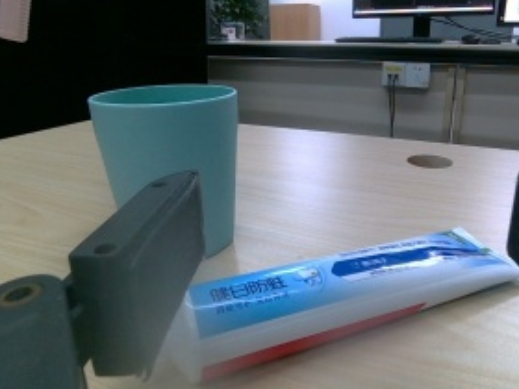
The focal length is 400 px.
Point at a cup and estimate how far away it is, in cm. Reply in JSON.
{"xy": [165, 125], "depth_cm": 21.1}
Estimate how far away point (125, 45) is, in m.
1.347
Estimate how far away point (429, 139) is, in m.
1.513
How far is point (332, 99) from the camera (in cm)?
159.4
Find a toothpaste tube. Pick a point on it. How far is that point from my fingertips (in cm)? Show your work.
Where the fingertips would meet: pixel (353, 189), depth ≈ 11.2 cm
Toothpaste tube: pixel (258, 315), depth ≈ 16.1 cm
Forward = object depth - fingertip depth = 16.1 - 11.2 = 4.9 cm
Right of the fingertips ≈ -3.4 cm
Down from the fingertips ≈ 5.3 cm
Straight-line distance = √(forward² + right² + down²) = √(4.9² + (-3.4)² + 5.3²) = 8.0 cm
